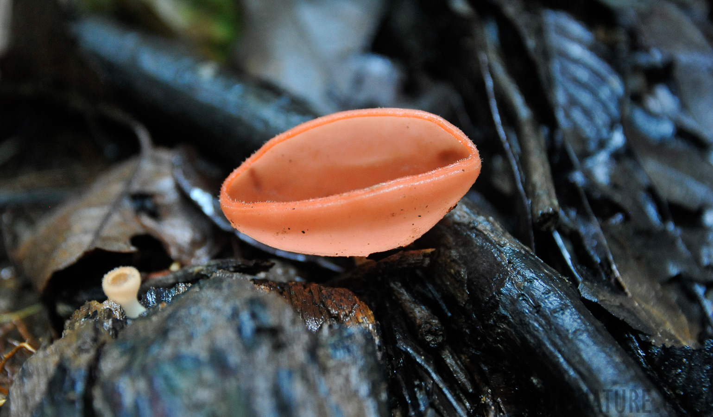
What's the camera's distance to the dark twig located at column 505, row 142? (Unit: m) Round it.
That's 0.09 m.
